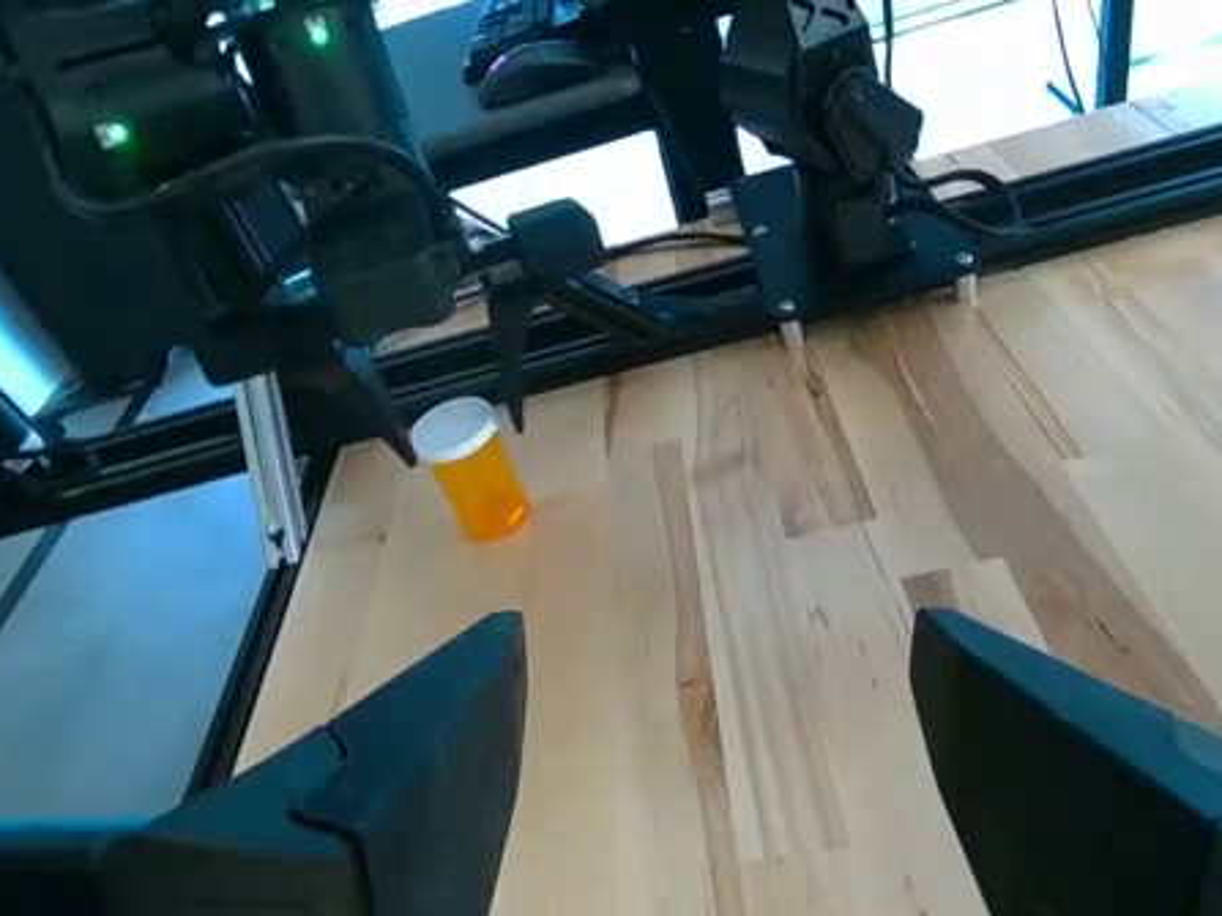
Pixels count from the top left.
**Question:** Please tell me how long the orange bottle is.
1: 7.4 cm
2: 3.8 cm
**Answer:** 1

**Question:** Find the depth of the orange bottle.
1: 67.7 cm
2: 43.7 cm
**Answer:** 2

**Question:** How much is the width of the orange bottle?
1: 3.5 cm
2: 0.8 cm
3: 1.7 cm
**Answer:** 1

